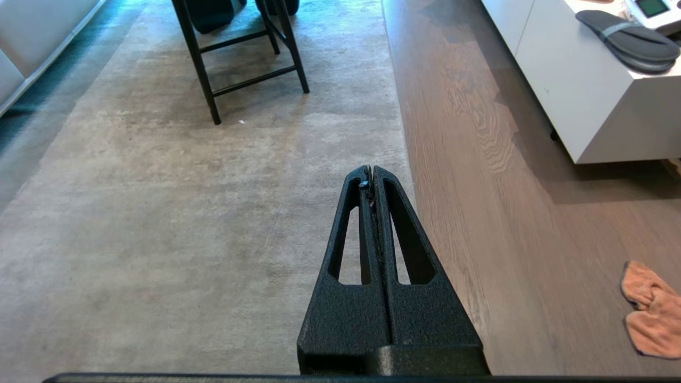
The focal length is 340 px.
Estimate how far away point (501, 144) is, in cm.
123.9
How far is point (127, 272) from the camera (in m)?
1.037
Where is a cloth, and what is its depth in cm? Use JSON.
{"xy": [653, 322], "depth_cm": 82.6}
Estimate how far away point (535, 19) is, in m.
1.200
